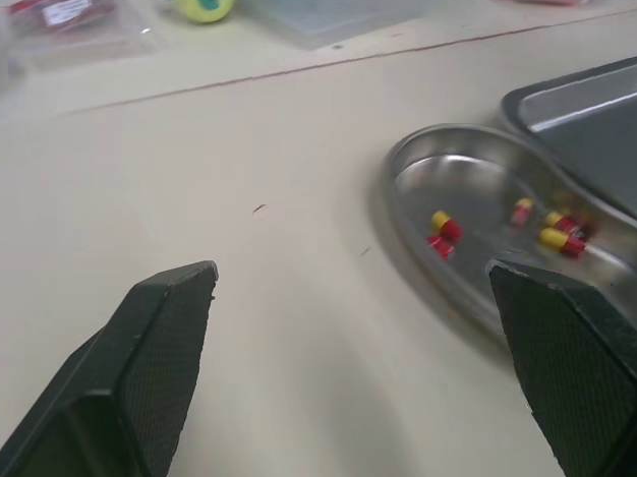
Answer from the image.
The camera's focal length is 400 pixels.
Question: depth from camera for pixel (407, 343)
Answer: 169 mm

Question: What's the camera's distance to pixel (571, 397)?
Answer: 69 mm

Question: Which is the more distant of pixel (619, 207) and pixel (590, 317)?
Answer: Pixel (619, 207)

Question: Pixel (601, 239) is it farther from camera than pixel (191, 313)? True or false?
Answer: True

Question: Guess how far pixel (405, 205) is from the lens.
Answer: 221 mm

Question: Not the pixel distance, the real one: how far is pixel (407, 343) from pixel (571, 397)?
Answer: 102 mm

